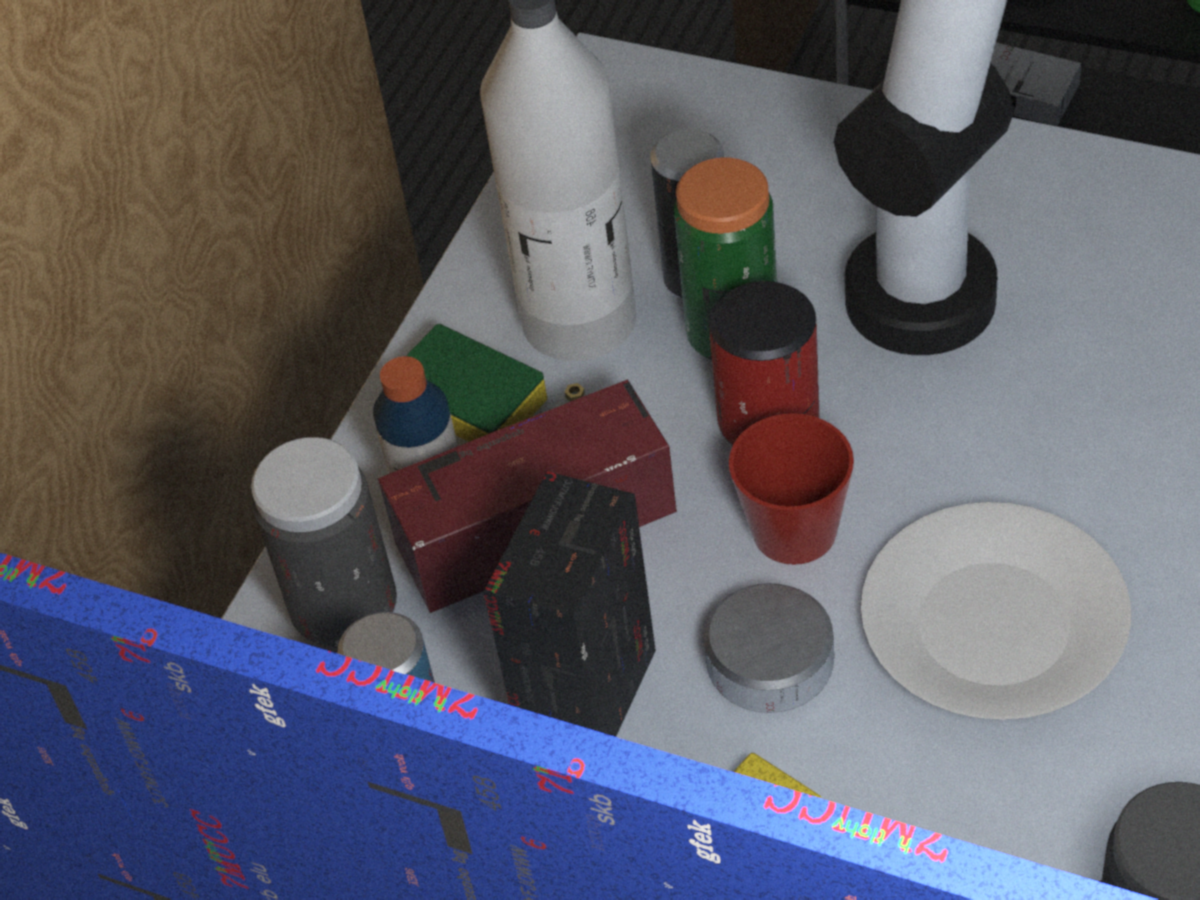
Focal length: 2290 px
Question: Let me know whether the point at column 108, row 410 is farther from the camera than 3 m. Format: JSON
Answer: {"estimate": false}

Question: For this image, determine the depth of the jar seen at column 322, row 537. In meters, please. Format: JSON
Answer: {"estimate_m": 1.47}

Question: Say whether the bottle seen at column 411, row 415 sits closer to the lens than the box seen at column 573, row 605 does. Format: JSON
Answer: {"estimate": false}

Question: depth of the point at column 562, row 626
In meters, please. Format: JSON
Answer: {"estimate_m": 1.36}

